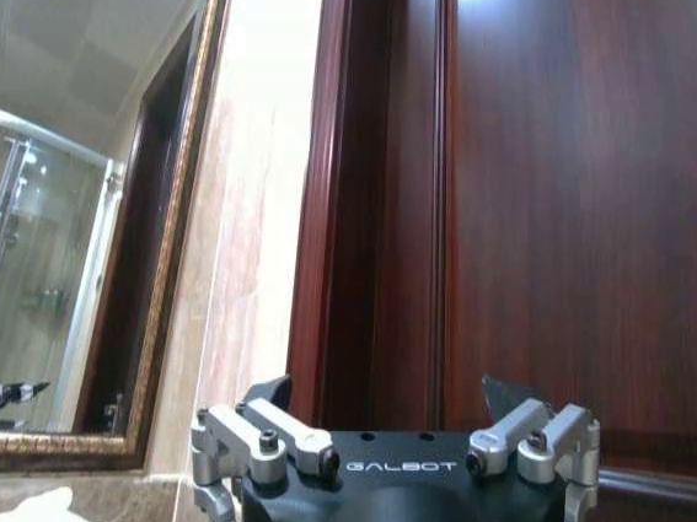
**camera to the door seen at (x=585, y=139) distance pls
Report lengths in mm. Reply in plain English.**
465 millimeters from the camera.

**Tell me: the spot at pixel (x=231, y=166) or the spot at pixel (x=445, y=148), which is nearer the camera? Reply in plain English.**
That would be the spot at pixel (x=445, y=148).

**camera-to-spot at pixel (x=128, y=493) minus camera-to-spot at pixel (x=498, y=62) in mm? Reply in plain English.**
172 millimeters.

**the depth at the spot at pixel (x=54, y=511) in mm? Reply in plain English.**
The camera is 556 millimeters from the spot at pixel (x=54, y=511).

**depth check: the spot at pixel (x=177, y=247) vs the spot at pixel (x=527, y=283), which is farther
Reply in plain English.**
The spot at pixel (x=177, y=247) is the farther one.

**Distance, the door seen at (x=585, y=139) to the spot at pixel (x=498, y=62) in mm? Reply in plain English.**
Straight line: 180 millimeters.

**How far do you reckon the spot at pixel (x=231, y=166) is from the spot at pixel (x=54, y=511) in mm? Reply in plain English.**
The distance is about 631 millimeters.

